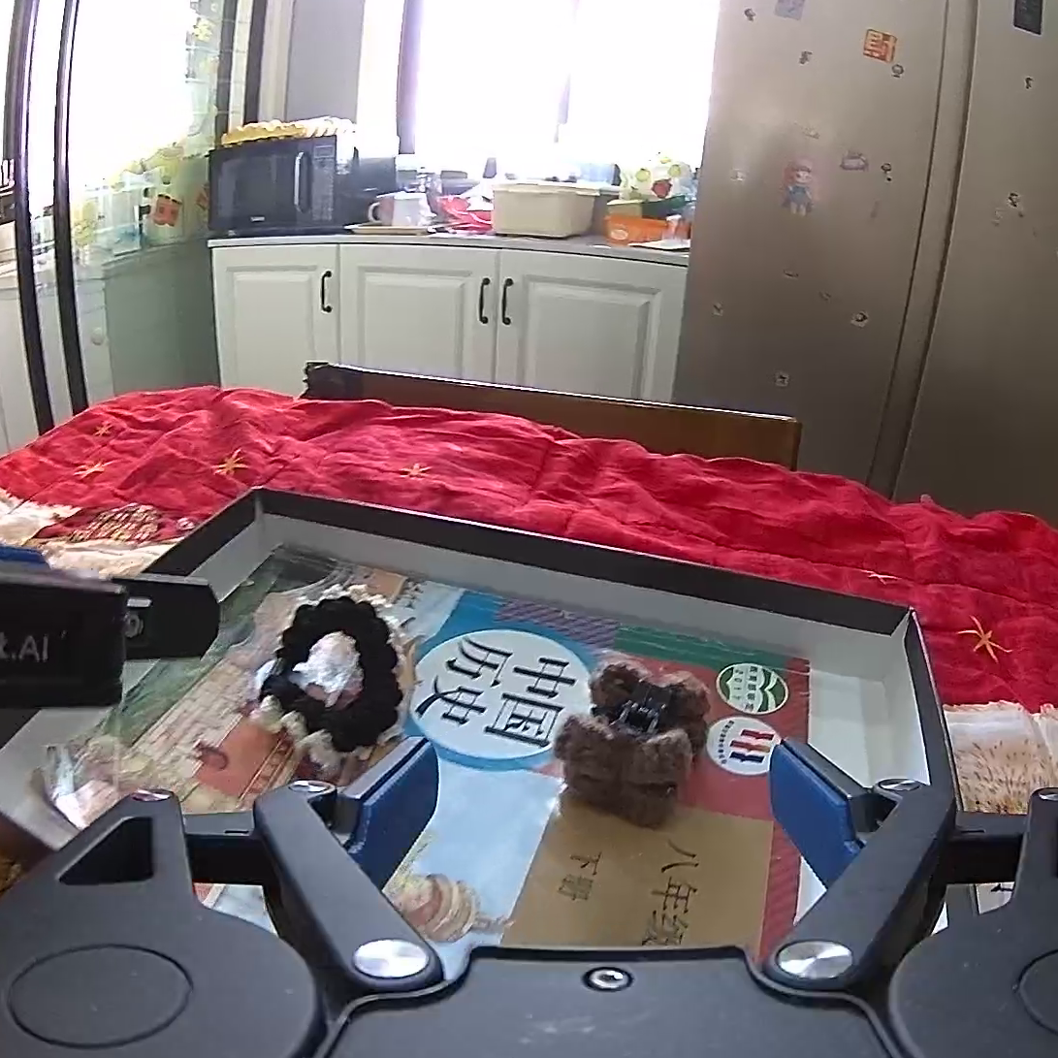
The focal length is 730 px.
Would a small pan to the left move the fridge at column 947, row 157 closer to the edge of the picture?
yes

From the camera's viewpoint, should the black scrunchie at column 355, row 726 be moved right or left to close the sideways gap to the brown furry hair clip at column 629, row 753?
right

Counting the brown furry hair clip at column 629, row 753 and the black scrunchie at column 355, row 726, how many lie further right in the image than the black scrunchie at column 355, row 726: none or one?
one

